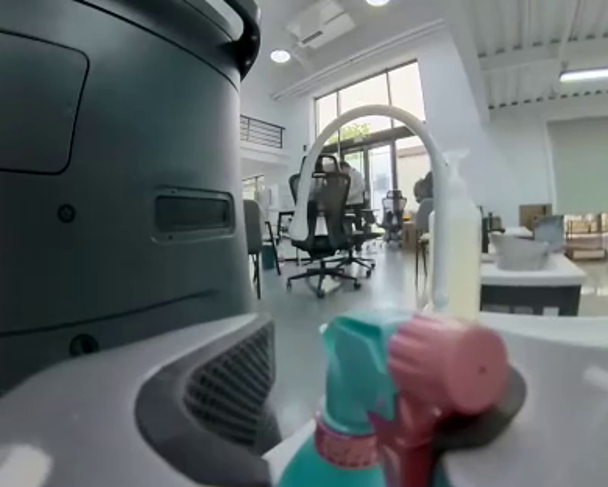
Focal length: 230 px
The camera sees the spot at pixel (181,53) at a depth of 0.23 m.
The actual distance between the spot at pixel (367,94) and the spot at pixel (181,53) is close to 6.80 m.
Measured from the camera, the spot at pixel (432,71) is 3.95 m away.
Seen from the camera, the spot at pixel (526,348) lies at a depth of 0.28 m.
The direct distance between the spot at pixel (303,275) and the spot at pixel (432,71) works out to 5.31 m.
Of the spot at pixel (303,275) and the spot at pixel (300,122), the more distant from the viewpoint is the spot at pixel (300,122).
